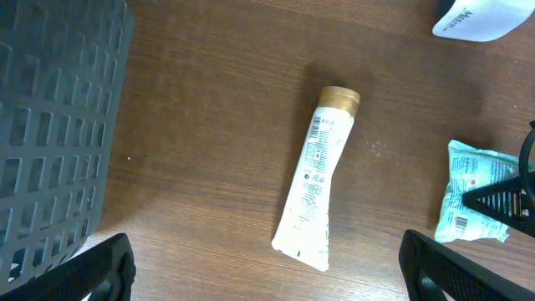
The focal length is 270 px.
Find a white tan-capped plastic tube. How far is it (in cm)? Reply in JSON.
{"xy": [302, 235], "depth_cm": 32.4}
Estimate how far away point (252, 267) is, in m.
0.355
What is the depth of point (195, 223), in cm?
35.3
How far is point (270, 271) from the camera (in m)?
0.355
